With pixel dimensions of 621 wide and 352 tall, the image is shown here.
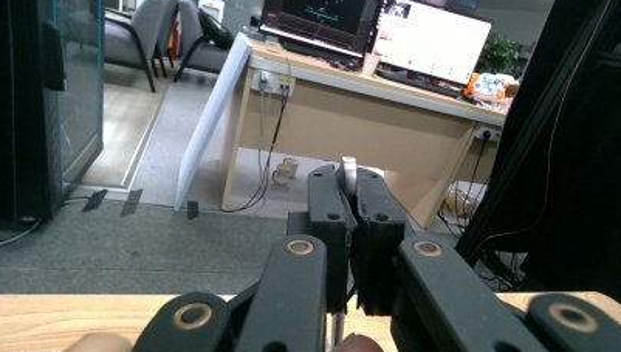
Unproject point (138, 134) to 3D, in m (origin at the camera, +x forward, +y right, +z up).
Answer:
(2.095, -1.072, 0.261)

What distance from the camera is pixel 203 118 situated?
1.64 metres

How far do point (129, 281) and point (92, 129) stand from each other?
2.525 ft

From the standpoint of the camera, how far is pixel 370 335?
0.33m

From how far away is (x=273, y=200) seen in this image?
1810mm

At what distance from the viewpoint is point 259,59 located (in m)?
1.30

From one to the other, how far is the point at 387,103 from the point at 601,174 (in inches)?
32.92

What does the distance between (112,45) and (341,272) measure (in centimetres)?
314.2

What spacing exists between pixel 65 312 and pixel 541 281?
1598 mm

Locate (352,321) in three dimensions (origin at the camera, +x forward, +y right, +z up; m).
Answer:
(0.334, 0.042, -0.145)

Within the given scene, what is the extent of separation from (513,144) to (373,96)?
0.61 meters

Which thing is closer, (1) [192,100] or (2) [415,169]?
(2) [415,169]

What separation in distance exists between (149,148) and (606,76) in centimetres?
214.1

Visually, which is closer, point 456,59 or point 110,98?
point 456,59

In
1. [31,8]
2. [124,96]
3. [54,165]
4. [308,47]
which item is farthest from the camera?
[124,96]

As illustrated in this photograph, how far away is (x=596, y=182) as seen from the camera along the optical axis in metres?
1.18

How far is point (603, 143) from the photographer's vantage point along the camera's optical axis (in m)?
1.18

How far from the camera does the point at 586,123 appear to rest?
3.987ft

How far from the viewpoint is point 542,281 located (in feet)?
4.41

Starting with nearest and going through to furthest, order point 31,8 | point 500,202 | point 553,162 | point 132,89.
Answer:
1. point 31,8
2. point 553,162
3. point 500,202
4. point 132,89

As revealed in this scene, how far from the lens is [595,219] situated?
1.18 metres

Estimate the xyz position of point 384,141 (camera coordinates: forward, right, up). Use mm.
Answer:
(1653, 366, 168)
